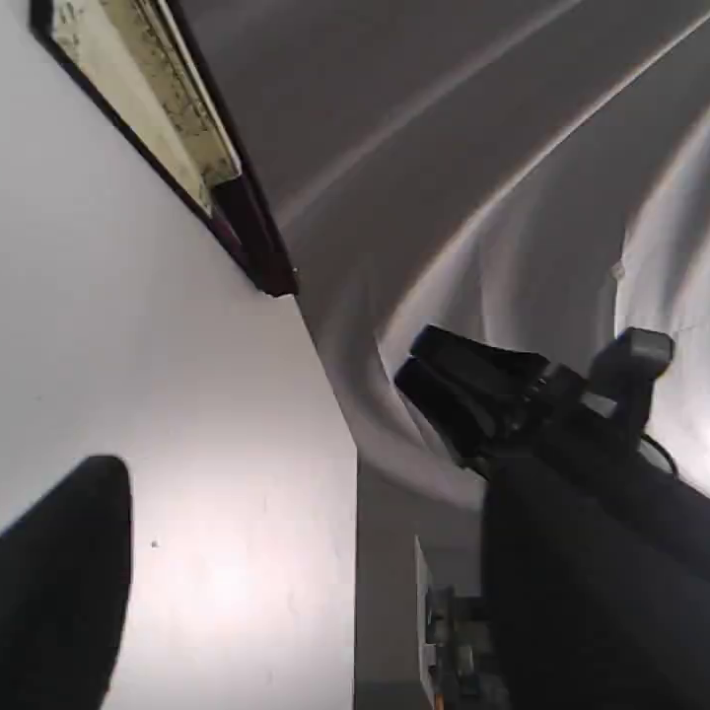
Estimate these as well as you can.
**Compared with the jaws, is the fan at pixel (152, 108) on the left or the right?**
Left

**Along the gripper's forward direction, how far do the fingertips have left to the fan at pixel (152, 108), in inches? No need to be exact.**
Around 15 inches

